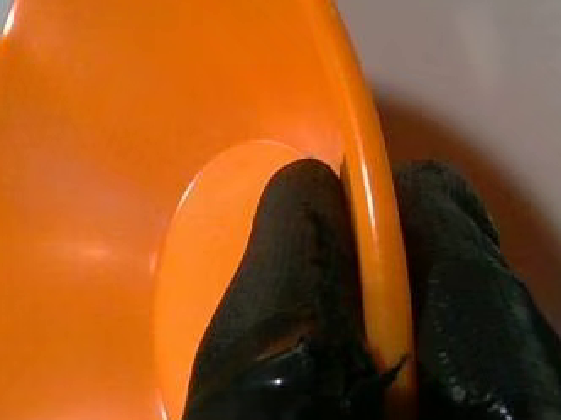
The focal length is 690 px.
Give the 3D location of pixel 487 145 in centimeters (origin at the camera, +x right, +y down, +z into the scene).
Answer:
(3.7, -1.1, 12.0)

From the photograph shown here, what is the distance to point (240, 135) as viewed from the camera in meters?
0.169

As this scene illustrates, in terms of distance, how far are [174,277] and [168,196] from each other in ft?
0.073

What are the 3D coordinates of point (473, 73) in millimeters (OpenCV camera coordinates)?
(36, -25, 124)

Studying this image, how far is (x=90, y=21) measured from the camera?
17.0 centimetres

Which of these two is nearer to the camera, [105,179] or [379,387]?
[379,387]

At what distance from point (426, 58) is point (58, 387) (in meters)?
0.140

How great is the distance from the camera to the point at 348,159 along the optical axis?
7.1 cm

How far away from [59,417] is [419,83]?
14.0cm

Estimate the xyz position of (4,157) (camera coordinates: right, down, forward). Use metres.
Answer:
(-0.078, -0.015, 0.199)

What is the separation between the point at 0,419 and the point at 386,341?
171mm

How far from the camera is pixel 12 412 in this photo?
204 mm

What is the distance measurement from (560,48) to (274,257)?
0.229 feet

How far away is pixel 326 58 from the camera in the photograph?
3.01 inches

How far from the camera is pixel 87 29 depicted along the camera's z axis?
0.564 ft

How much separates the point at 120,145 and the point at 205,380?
0.135 meters

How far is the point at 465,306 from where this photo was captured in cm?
6.5

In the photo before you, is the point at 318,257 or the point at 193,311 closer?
the point at 318,257

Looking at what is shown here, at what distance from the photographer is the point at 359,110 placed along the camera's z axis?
0.235 feet

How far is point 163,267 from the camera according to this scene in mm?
197

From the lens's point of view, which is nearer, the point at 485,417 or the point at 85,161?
the point at 485,417
